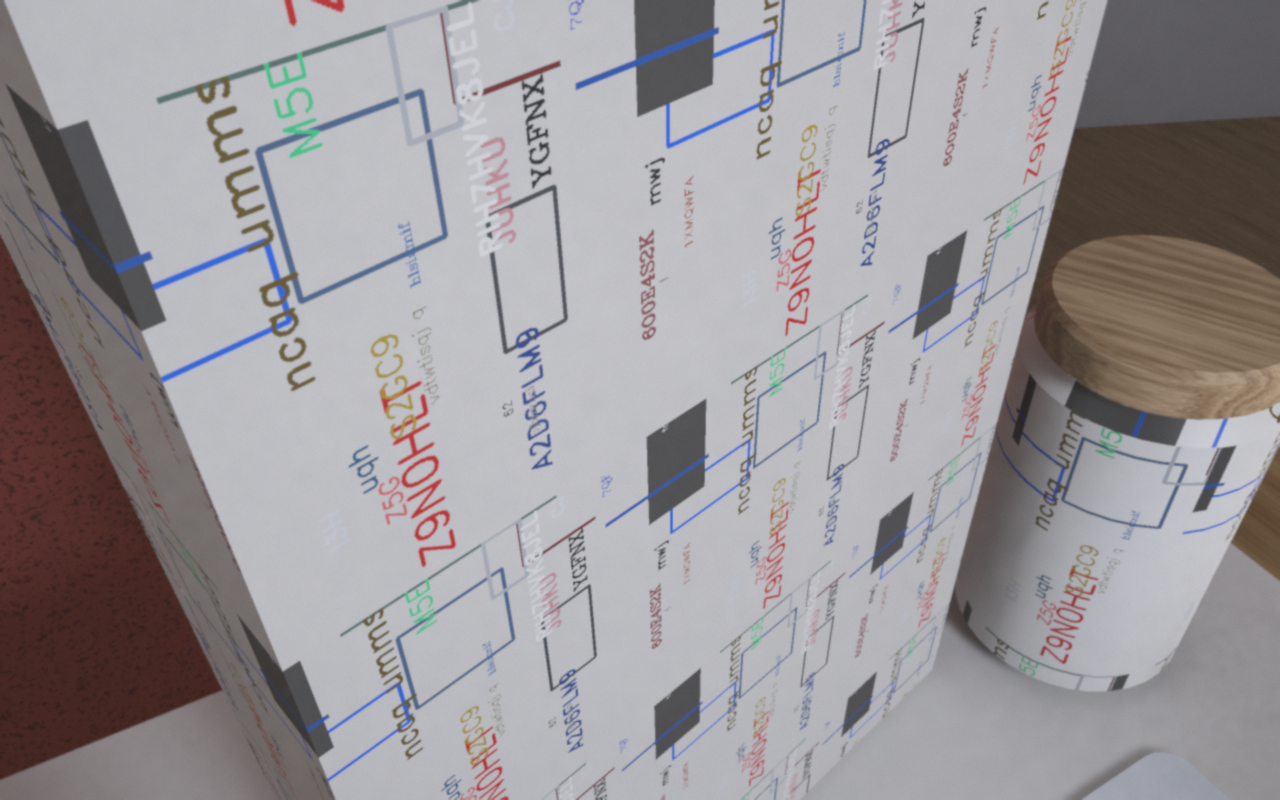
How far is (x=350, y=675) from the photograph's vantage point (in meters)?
0.140

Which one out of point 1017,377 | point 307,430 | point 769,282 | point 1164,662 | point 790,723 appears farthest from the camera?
point 1164,662

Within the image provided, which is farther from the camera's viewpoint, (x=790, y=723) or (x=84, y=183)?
(x=790, y=723)

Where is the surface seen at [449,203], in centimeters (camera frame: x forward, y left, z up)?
(11.4, 2.1, 2.1)

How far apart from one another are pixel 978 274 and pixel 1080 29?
5.0 cm

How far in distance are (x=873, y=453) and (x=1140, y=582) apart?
119 millimetres

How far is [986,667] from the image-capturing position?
0.341 metres

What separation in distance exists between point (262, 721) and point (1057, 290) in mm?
218

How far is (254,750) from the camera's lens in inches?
8.54

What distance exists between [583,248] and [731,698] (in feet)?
0.449

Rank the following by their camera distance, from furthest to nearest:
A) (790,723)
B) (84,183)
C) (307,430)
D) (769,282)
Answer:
(790,723)
(769,282)
(307,430)
(84,183)

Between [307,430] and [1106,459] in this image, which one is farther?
[1106,459]

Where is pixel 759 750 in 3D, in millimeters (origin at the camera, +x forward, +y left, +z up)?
(264, -30, -88)

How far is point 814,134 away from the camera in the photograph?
0.155 m

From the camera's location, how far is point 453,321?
0.123 metres

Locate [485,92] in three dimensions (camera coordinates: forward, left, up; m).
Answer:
(0.111, 0.016, 0.032)

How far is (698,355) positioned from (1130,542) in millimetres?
179

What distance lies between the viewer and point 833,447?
0.210 m

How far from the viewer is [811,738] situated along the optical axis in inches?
11.34

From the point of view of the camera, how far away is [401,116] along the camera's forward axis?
105 millimetres

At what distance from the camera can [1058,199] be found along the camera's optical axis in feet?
7.740

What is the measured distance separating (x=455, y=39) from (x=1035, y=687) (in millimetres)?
300

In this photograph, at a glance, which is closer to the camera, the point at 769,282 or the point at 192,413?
the point at 192,413
